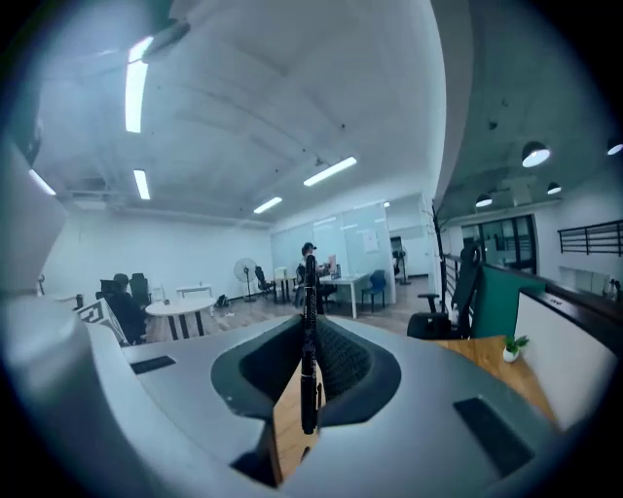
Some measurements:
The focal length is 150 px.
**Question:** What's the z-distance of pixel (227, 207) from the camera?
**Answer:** 496.0 cm.

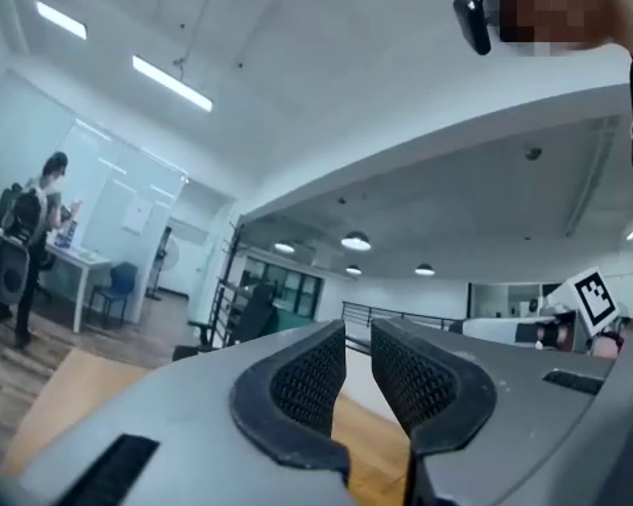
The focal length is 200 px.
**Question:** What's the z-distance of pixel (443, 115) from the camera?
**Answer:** 88.0 cm.

